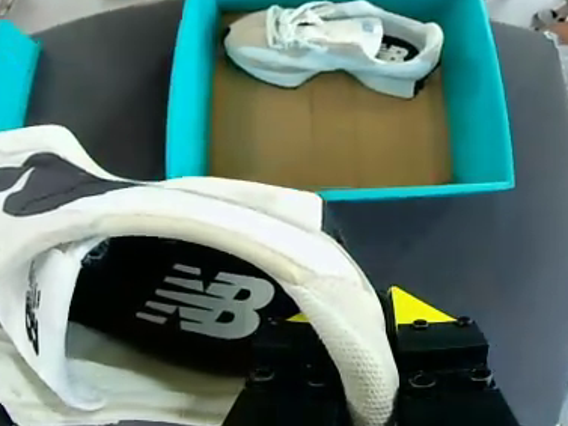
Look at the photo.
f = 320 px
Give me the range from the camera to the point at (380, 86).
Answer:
It's about 40.7cm away.
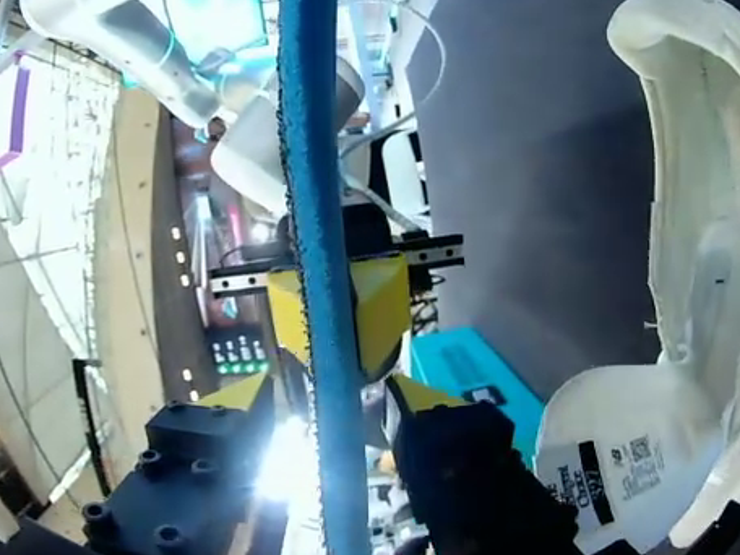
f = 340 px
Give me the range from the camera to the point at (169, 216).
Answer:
It's about 561.7cm away.
